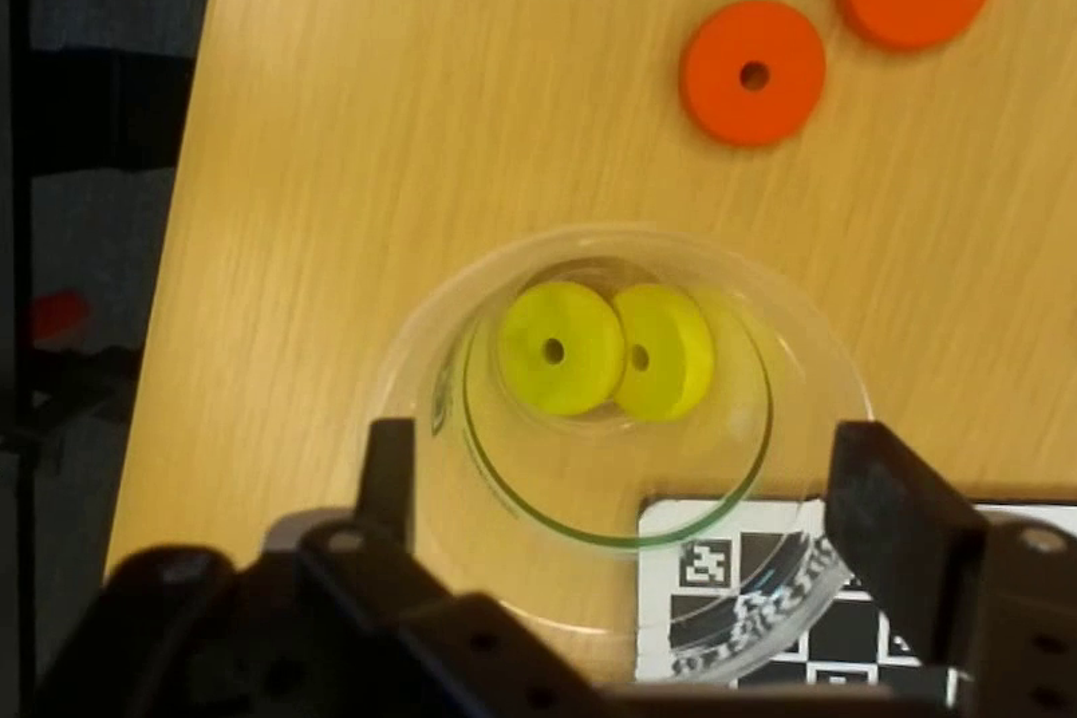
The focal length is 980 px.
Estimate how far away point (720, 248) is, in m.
0.28
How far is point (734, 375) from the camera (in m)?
0.28
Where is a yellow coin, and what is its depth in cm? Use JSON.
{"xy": [557, 339], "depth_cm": 27.6}
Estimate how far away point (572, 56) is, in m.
0.27
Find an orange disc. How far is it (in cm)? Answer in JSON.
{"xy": [754, 51], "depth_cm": 25.4}
